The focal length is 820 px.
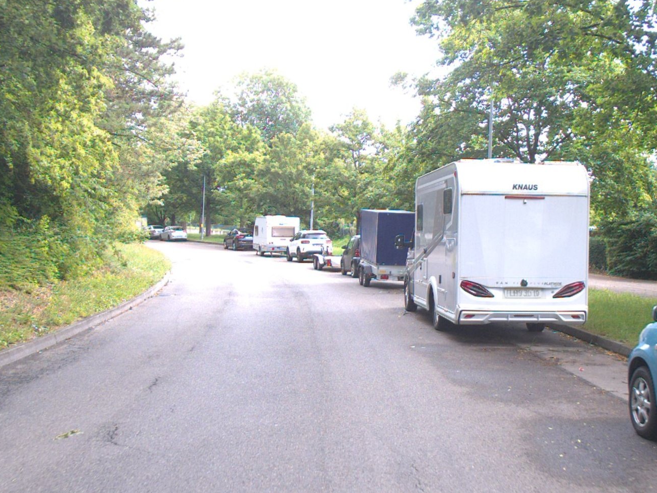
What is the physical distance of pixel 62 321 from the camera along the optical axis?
45.0ft

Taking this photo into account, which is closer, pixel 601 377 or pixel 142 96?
pixel 601 377

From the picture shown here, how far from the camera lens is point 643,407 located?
270 inches

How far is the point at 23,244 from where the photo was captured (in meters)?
17.9

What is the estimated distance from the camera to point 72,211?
21719 mm

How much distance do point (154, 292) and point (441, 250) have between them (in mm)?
10984

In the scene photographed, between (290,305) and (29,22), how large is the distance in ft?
35.7

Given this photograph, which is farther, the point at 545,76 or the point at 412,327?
the point at 545,76

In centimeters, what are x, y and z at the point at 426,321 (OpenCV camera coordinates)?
(192, 139, 1582)

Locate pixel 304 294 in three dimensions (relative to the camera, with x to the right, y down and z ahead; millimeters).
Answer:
(-649, 1255, 22272)

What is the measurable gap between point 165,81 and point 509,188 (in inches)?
691

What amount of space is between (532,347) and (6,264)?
9.85 metres

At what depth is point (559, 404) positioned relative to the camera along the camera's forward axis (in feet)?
26.2

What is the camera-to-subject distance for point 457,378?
9.27 metres

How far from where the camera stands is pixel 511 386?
351 inches

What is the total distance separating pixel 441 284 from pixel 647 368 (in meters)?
7.78

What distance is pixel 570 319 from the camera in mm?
12787

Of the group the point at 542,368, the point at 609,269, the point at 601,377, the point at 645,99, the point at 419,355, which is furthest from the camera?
the point at 609,269

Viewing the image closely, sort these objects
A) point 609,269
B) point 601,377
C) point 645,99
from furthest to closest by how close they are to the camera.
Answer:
point 609,269 > point 645,99 > point 601,377

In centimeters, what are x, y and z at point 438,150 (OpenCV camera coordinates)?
(366, -305, 2693)

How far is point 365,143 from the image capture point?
48.6 meters

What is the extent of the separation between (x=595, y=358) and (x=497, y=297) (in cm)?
194

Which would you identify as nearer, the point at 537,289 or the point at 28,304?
the point at 537,289
